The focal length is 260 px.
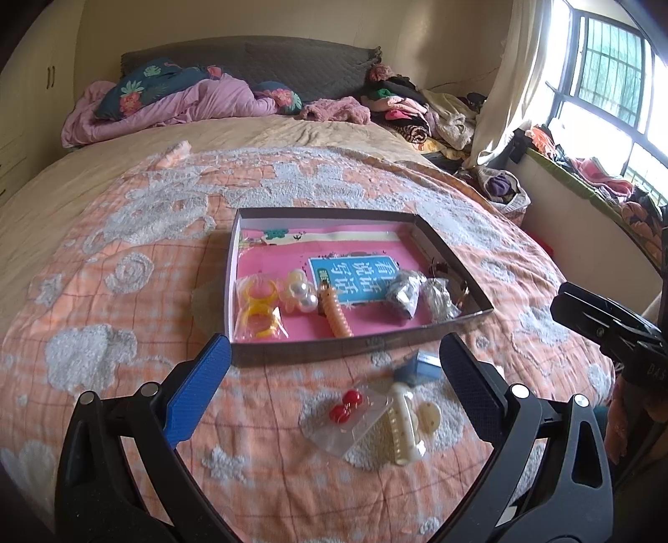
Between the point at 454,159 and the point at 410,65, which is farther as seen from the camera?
the point at 410,65

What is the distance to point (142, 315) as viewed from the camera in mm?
228

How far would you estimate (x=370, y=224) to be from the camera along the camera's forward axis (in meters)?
0.420

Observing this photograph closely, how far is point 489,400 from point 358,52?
2.277m

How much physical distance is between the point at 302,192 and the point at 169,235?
0.885 feet

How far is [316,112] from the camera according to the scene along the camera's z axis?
1208 millimetres

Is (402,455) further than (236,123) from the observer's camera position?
No

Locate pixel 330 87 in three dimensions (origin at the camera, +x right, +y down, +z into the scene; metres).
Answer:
(-0.020, -1.385, 1.641)

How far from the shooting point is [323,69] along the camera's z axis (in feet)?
5.091

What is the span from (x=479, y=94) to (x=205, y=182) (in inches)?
86.88

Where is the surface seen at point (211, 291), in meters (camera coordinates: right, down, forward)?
(-0.142, 0.029, 0.274)

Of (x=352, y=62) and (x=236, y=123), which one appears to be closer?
(x=236, y=123)

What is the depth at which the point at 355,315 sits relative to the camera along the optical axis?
28.1cm

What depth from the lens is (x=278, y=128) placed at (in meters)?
0.992

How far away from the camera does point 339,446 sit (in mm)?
171

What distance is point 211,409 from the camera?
174 millimetres

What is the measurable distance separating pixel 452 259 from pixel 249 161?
0.539 metres

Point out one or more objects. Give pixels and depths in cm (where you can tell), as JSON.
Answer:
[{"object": "window", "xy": [605, 83]}, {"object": "clear bag", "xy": [346, 407]}, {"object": "purple blanket", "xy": [175, 104], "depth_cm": 97.8}, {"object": "shallow box", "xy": [363, 343], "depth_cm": 22.8}, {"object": "orange coil tie", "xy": [338, 319]}]
